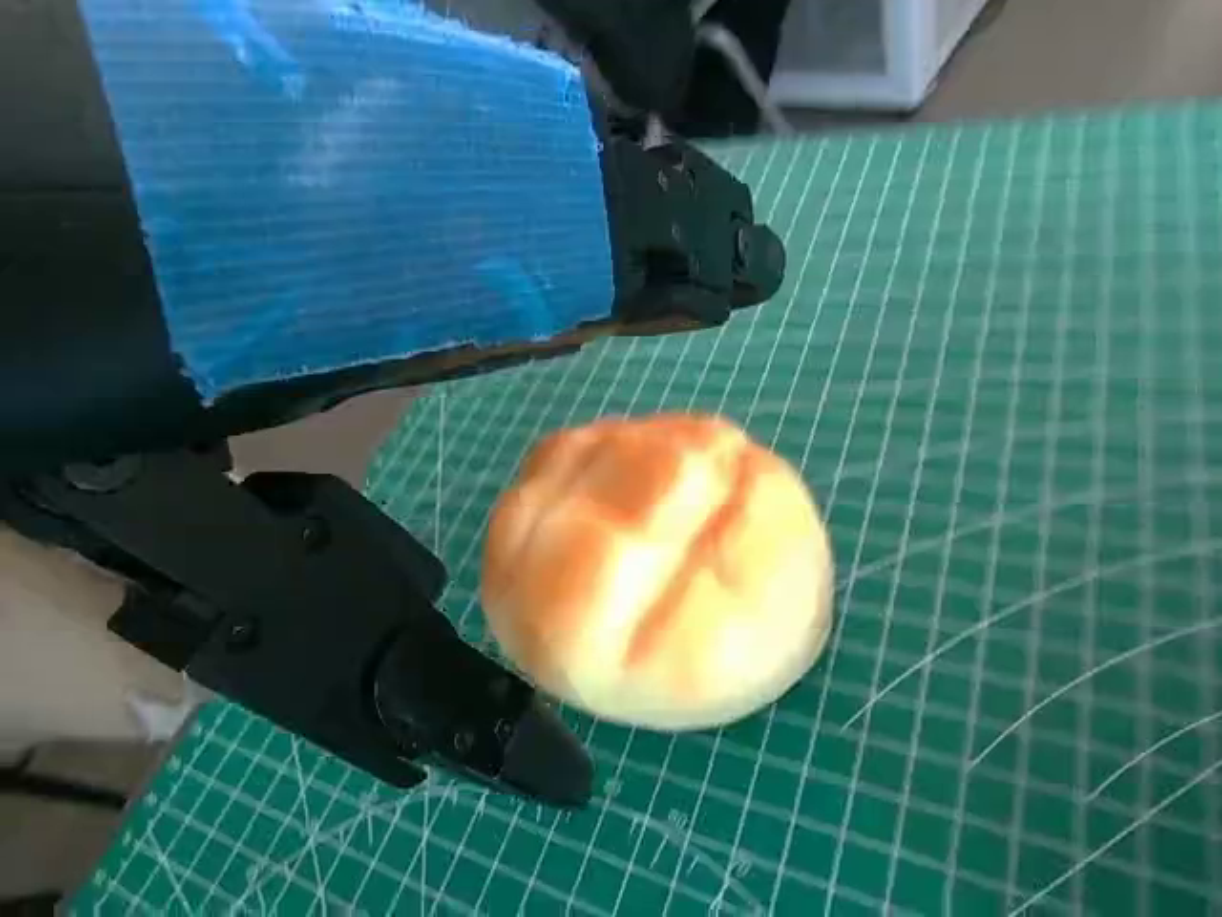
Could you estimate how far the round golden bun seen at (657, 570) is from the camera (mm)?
146 mm
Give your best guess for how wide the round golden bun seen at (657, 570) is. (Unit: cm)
8 cm
